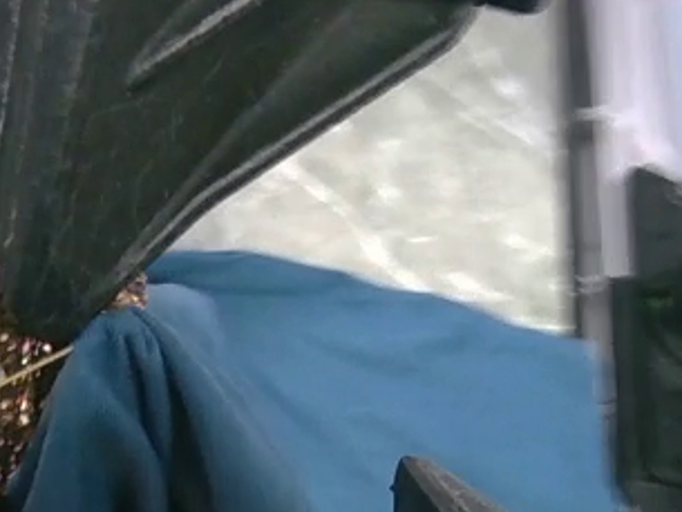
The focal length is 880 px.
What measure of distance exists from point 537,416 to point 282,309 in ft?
0.450

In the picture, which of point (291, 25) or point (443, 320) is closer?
point (291, 25)

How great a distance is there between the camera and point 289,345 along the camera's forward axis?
15.20 inches

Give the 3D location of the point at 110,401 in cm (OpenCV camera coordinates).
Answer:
(-3.2, 2.0, 11.8)

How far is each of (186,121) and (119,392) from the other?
3.8 cm

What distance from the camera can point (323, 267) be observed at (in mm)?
415

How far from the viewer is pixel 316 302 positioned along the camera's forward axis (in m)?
0.403

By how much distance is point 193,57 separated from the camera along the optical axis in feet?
0.368

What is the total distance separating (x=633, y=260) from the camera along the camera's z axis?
51.4 cm

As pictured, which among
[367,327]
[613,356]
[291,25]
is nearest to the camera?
[291,25]

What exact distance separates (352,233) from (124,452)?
0.323m

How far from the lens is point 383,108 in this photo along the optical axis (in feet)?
1.618

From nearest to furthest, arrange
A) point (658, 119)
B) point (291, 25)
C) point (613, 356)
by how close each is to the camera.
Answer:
point (291, 25)
point (613, 356)
point (658, 119)

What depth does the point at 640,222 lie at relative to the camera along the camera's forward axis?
20.86 inches

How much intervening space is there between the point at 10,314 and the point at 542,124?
47.7cm

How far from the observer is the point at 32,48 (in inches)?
3.90

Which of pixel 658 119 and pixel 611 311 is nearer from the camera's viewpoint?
pixel 611 311

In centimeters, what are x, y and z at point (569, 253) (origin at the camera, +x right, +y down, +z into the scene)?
(12.4, 0.0, 50.4)

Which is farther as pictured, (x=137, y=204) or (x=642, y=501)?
(x=642, y=501)

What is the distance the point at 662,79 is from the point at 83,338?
0.574 meters

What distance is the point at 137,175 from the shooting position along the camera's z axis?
11.1 centimetres

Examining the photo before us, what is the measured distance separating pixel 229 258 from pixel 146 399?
0.270m

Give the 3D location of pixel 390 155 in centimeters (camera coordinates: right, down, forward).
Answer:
(2.4, -5.2, 47.8)
